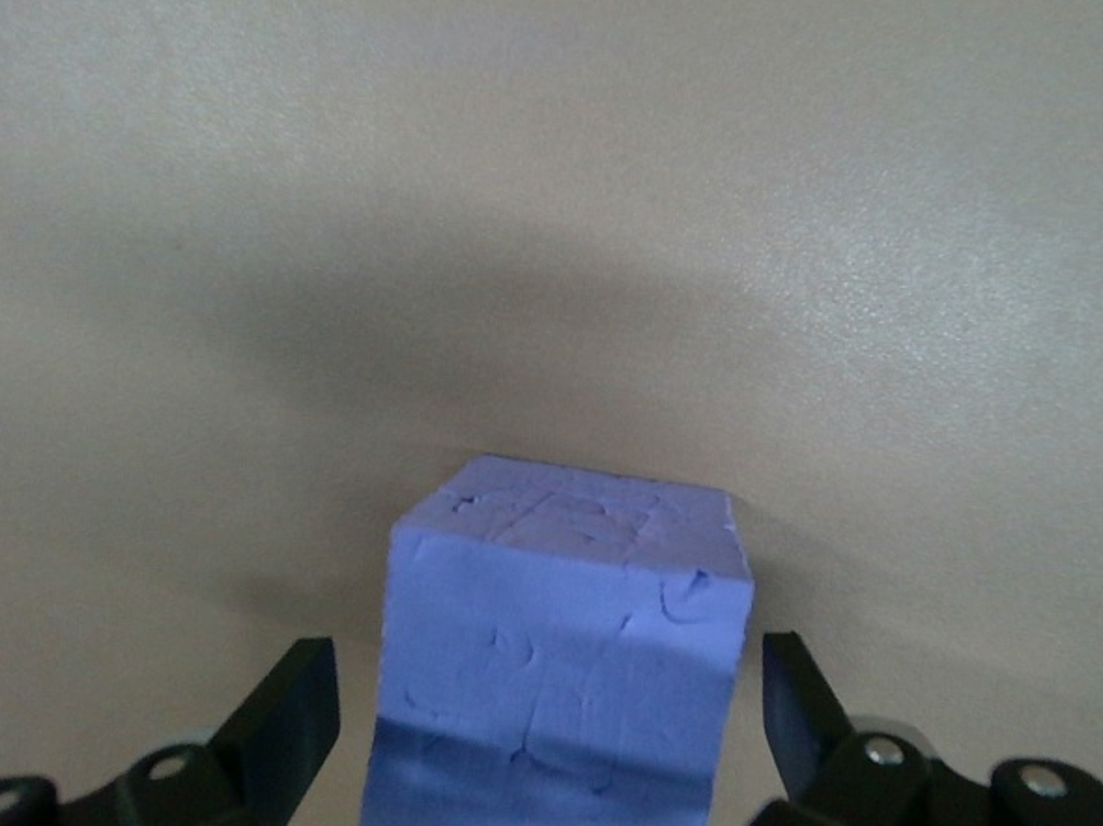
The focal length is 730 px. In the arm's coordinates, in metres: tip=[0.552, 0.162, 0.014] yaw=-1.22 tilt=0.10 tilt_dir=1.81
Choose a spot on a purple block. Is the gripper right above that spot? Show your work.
Purple block: at (558, 660)
Spot straight below the gripper: (551, 643)
Offset right in the picture ≈ 0.008 m
Offset up in the picture ≈ 0.015 m, after correcting for the viewing angle (in raw pixels, the point is below the landing spot)
Picture right, in the arm's axes = (cos(yaw), sin(yaw)) = (cos(-1.22), sin(-1.22)) = (0.344, -0.939)
Picture up, in the arm's axes = (-sin(yaw), cos(yaw)) = (0.939, 0.344)
Move = offset right × picture right + offset up × picture up = 0.008 × (0.344, -0.939) + 0.015 × (0.939, 0.344) = (0.017, -0.002) m
Goal = tip + move = (0.552, 0.162) + (0.017, -0.002) = (0.569, 0.160) m
Length of the move = √(0.017² + (-0.002)²) = 0.017 m
Lined up (within 0.02 m)? 0.017 < 0.02, so yes
